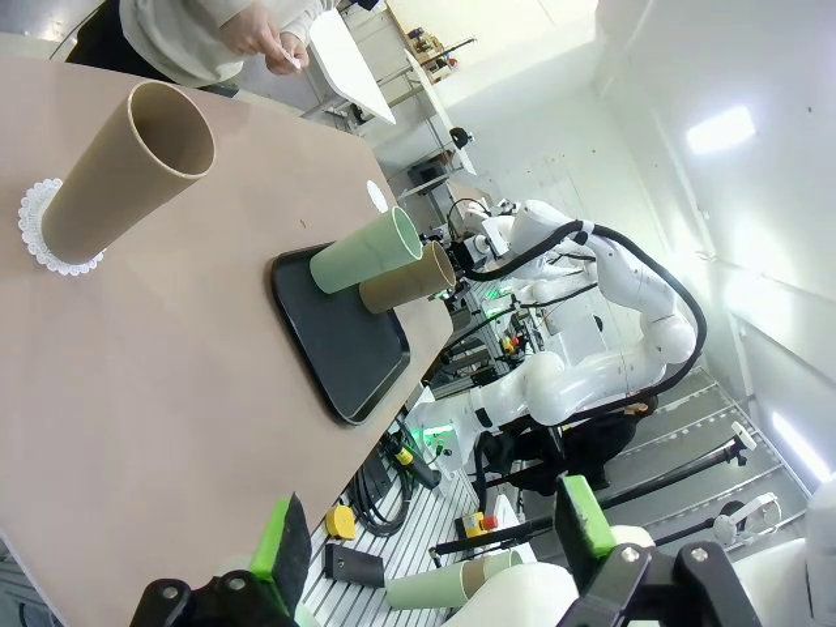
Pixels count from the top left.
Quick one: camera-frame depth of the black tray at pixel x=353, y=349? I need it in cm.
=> 73.6 centimeters or so.
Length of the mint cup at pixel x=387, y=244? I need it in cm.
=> Somewhere around 17.0 centimeters.
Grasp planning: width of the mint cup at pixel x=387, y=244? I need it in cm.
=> My estimate is 7.0 centimeters.
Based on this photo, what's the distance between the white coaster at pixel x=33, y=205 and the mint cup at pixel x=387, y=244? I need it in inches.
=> They're about 17.7 inches apart.
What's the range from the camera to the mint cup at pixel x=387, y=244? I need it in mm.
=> Somewhere near 646 millimeters.
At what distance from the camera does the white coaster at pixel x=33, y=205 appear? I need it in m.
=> It's roughly 0.300 meters from the lens.
